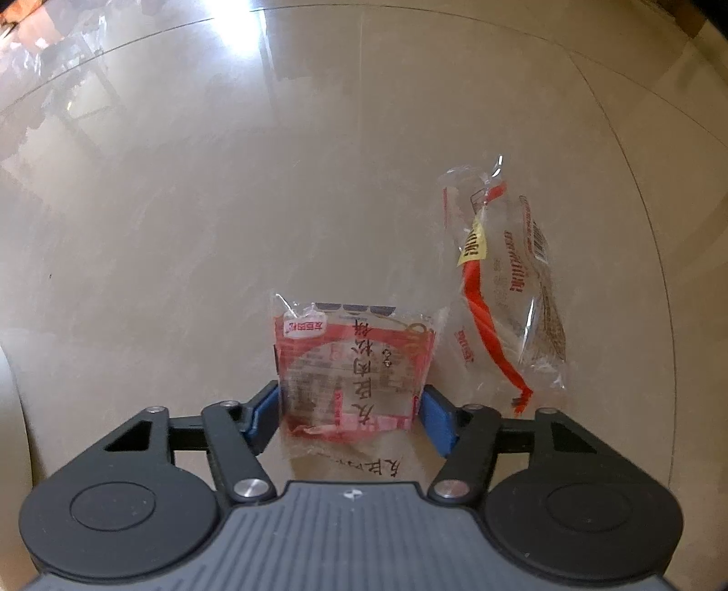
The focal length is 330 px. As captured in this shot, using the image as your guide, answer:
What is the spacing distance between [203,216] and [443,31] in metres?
0.28

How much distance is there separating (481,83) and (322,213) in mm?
186

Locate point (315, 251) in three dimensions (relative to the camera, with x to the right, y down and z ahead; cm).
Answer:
(-2.5, -3.4, 18.7)

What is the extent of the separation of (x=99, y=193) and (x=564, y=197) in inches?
14.04

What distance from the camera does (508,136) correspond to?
210 millimetres

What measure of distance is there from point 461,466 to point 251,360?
0.14 m

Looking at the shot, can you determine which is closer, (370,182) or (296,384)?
(296,384)

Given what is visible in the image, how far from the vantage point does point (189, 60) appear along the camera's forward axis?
21.3 centimetres

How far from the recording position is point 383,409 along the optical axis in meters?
0.12

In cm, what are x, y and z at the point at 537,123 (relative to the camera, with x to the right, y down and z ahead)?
(14.7, -15.6, 21.6)

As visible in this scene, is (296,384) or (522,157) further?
(522,157)

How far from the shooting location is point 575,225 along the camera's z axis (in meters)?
0.20

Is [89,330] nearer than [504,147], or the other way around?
[89,330]

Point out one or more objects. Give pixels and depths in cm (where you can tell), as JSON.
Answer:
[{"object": "red snack wrapper", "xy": [352, 364], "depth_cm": 11.8}, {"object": "glossy beige tile floor", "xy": [190, 255], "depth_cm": 18.3}, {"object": "clear bread wrapper", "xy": [506, 282]}]

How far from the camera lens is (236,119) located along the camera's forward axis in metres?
0.20

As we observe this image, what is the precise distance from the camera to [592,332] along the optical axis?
18.6 cm

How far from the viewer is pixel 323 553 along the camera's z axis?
4.2 centimetres

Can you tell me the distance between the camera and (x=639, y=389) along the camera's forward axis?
0.18 meters
